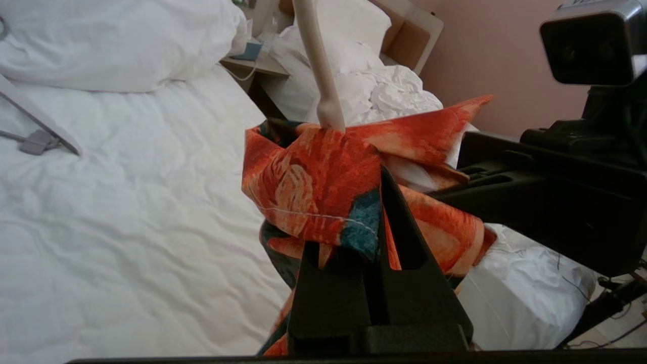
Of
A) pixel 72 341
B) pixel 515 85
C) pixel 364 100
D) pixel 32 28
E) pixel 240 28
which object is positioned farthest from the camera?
pixel 515 85

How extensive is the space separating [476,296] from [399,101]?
0.864m

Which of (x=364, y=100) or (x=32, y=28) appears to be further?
(x=364, y=100)

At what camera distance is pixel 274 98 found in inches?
68.87

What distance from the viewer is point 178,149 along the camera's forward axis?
0.704 metres

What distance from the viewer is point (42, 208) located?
46.9 cm

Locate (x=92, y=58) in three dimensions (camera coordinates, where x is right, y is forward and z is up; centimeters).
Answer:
(-49.1, 69.4, 26.9)

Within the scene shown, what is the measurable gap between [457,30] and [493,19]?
253 millimetres

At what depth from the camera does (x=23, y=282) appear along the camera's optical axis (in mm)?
388

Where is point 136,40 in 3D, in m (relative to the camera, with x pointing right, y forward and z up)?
(-0.429, 0.753, 0.332)

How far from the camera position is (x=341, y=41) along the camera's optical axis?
1.731 metres

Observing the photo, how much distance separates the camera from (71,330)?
1.222 feet

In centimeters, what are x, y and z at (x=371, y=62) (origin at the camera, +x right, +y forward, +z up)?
(28.0, 189.1, 70.4)

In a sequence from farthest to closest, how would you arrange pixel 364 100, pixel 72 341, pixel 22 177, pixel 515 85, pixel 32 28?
pixel 515 85
pixel 364 100
pixel 32 28
pixel 22 177
pixel 72 341

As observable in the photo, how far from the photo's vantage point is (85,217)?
484 millimetres

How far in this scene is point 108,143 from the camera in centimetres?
62.7

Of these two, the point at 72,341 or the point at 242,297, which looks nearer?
the point at 72,341

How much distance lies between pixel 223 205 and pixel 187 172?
0.107 metres

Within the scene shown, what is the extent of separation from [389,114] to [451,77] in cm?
145.0

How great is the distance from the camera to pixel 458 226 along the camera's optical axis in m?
0.128

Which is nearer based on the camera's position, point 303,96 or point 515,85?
point 303,96

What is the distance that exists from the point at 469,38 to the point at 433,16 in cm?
31.0

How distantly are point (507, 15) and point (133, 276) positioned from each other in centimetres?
267.7
